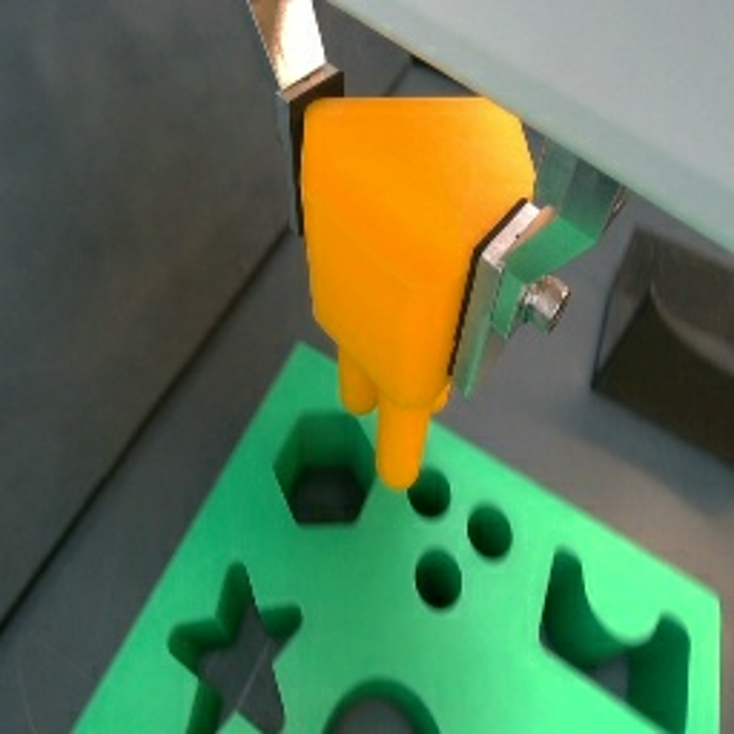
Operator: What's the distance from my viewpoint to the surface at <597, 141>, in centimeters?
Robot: approx. 6.2 cm
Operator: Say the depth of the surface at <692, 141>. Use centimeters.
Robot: approx. 5.5 cm
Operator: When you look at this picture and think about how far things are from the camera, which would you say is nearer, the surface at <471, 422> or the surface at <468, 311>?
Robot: the surface at <468, 311>
